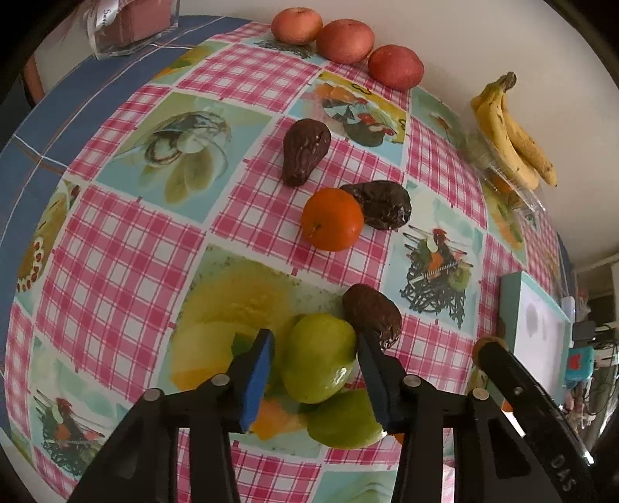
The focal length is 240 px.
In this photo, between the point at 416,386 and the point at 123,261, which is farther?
the point at 123,261

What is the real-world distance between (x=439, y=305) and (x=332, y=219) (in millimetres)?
122

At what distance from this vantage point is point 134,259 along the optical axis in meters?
0.120

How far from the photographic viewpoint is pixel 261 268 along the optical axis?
0.473 feet

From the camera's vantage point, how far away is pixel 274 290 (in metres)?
0.144

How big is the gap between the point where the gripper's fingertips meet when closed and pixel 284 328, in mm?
20

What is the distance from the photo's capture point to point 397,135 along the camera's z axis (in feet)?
0.682

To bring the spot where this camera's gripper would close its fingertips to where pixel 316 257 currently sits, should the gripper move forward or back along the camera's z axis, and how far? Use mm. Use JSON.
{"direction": "forward", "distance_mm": 26}

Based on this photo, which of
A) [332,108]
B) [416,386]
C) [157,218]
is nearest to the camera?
[416,386]

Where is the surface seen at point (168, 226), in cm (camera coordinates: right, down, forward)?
(-9.3, -2.9, 13.1)

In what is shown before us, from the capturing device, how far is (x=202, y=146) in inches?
5.87

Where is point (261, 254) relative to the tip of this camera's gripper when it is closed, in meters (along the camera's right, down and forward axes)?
(-0.032, -0.046, 0.016)

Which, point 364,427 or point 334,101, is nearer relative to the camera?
point 364,427

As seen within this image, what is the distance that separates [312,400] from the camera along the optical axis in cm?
11.1

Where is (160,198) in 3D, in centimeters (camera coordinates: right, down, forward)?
(-10.5, -5.1, 13.3)

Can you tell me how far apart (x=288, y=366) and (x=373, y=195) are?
0.120m

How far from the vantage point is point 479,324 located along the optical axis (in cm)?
19.1

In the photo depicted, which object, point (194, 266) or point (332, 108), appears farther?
point (332, 108)

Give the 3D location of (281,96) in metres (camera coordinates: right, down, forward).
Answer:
(-0.030, -0.166, 0.178)

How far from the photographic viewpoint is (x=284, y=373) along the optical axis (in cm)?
11.6

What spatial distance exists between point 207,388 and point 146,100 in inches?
9.98

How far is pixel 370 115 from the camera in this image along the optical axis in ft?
0.667

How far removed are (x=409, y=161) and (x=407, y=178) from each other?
24 millimetres

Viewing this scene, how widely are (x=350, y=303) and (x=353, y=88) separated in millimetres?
243

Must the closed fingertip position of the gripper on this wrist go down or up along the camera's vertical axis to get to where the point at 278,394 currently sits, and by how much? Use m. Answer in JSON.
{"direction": "down", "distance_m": 0.040}

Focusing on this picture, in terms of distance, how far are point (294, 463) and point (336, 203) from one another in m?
0.168

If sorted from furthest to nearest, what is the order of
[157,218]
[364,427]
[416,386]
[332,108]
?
[332,108] > [157,218] > [364,427] > [416,386]
